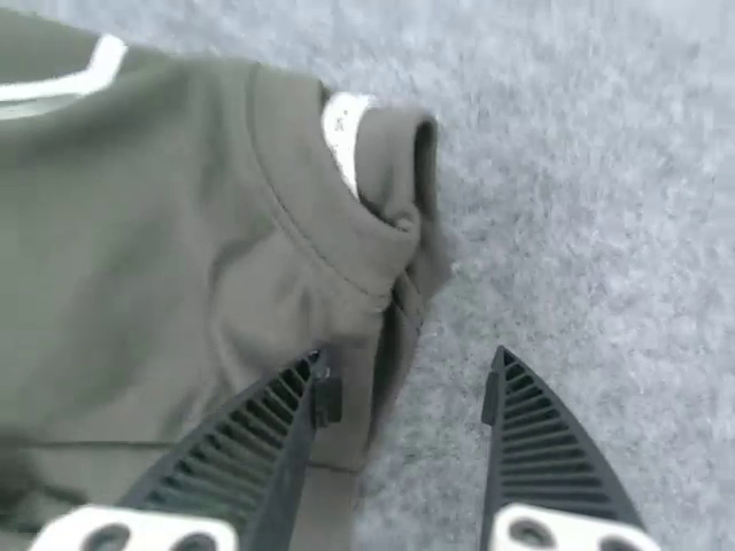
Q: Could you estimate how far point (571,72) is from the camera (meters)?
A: Approximately 0.203 m.
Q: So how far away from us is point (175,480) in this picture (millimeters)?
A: Approximately 84 mm.
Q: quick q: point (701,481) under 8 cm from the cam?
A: No.
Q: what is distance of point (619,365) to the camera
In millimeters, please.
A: Approximately 185 mm.
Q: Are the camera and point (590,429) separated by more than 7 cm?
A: Yes.
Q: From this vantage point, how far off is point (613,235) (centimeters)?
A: Approximately 19.4 cm.
